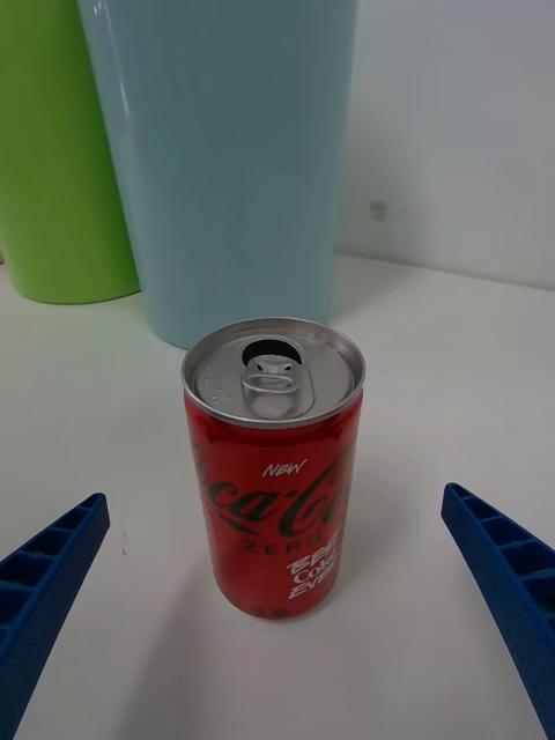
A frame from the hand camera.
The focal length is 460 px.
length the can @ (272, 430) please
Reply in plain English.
10.9 cm.
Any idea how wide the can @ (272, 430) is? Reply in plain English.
Best guess: 4.8 cm.
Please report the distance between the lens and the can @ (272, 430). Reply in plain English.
The depth is 11.4 cm.
